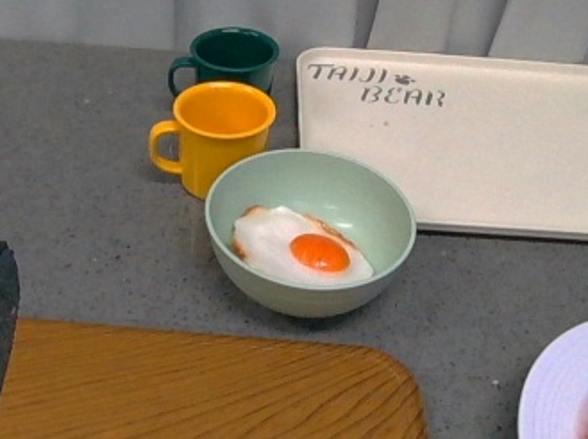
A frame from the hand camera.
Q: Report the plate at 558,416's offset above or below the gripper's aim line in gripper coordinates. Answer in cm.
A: 23.9 cm down
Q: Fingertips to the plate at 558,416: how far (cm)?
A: 32.8 cm
